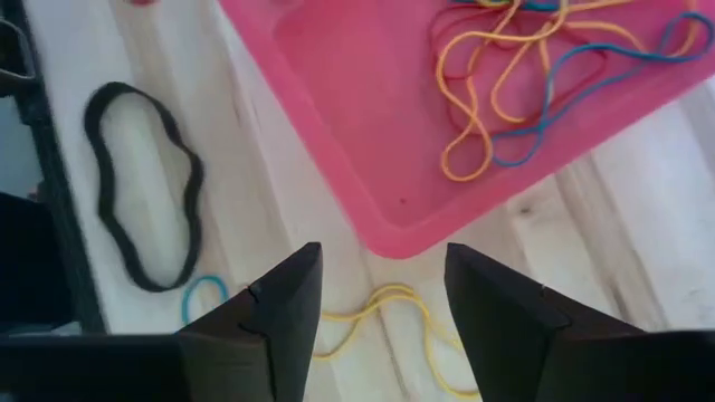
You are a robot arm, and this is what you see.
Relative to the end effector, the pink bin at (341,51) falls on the left.
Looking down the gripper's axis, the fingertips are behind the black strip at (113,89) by 16.4 cm.
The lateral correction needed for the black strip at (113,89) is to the left.
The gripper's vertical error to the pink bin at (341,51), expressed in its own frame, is 6.3 cm up.
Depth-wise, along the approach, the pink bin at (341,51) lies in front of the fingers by 16.0 cm.
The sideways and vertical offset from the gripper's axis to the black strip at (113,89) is 17.9 cm to the left and 3.9 cm up.
